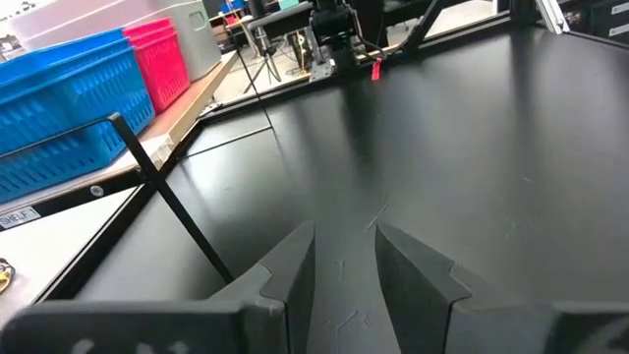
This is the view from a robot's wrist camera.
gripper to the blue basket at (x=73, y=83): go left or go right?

Easy: left.

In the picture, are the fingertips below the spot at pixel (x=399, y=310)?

No.

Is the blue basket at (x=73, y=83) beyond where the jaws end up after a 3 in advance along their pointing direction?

yes

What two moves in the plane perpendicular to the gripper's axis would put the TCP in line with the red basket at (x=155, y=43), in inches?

The in-plane displacement from the gripper axis to the red basket at (x=155, y=43) amounts to 7.5 in to the left and 3.1 in up.

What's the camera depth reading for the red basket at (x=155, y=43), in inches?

13.7 in.

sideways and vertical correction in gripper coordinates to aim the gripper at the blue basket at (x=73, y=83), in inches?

The gripper should go 7.0 in to the left and 1.7 in up.

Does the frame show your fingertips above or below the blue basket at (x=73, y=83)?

In the frame, the fingertips are below the blue basket at (x=73, y=83).

